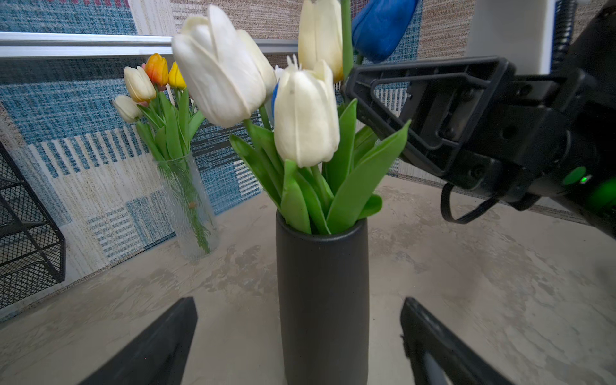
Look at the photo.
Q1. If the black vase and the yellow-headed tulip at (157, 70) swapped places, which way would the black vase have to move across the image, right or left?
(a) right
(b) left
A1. (b) left

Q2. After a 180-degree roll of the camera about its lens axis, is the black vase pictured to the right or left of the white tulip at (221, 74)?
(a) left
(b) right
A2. (a) left

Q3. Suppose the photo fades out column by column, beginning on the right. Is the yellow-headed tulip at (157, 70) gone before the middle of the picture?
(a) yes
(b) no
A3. (b) no

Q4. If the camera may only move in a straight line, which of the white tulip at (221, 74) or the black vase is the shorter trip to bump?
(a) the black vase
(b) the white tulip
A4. (b) the white tulip

